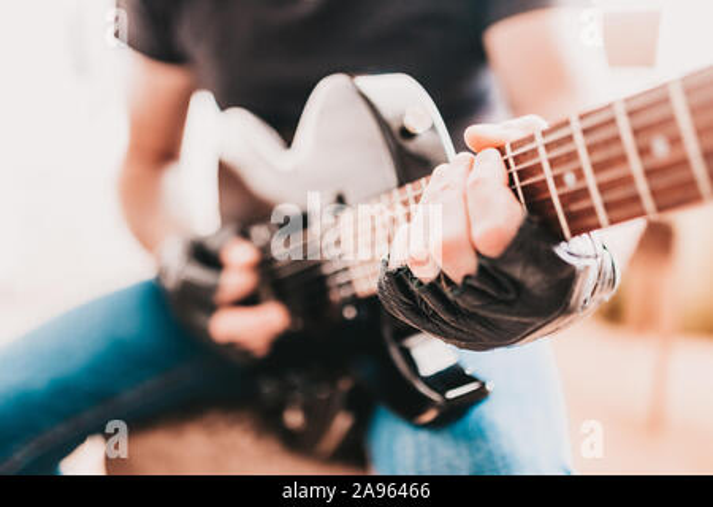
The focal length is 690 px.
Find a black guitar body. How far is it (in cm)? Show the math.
Position in the image: (346, 173)
Endpoints: (314, 91), (393, 411)
Span in pixels = √((393 - 314)² + (411 - 91)²) = 330 px
Actual span ≈ 30.0 cm
Distance = focal length × actual span / span in pixels = 690 × 30.0 / 330 = 62.7 cm
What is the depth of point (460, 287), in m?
0.454
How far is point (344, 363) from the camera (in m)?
0.677
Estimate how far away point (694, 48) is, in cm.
61.7
